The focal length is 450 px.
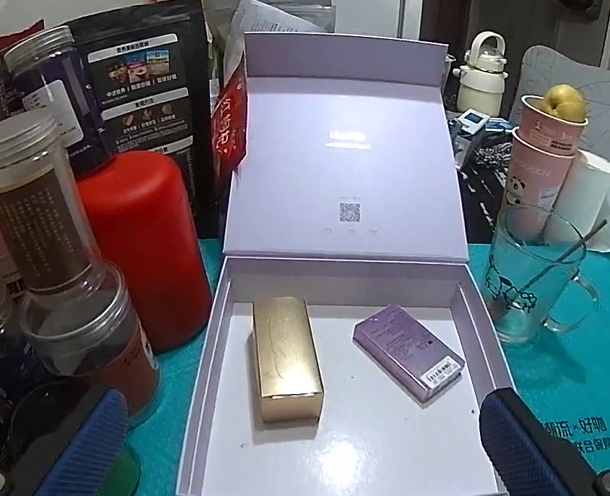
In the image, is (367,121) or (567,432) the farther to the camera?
(367,121)

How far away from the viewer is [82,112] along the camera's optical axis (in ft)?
0.97

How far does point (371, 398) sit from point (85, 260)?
9.27 inches

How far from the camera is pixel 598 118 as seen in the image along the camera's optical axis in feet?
2.17

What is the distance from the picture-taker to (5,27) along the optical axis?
0.36 metres

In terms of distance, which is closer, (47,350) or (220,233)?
(47,350)

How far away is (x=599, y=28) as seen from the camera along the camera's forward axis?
1567mm

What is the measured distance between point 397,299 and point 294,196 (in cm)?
13.7

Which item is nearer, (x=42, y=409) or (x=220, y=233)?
(x=42, y=409)

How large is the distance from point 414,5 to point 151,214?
3.048ft

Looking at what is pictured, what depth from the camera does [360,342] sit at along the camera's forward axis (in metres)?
0.38

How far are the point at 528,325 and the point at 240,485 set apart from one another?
0.28 m

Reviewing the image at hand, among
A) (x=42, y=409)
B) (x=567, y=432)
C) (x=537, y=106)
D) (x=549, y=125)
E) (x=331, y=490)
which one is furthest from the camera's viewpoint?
(x=537, y=106)

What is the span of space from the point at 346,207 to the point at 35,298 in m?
0.27

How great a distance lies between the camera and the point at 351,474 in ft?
0.92

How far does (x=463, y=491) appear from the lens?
0.27 meters

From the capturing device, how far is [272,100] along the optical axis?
0.46 meters

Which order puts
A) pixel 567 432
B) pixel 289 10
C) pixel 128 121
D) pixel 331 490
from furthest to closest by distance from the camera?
pixel 289 10 → pixel 128 121 → pixel 567 432 → pixel 331 490

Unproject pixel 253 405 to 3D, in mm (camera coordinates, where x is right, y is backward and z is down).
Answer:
(-40, -326, 121)

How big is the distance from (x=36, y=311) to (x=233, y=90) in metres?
0.32

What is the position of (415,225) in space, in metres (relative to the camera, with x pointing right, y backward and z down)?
(0.102, -0.400, -0.021)

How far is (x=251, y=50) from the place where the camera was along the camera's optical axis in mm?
451

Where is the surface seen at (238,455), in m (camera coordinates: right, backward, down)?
(-0.047, -0.289, 0.148)
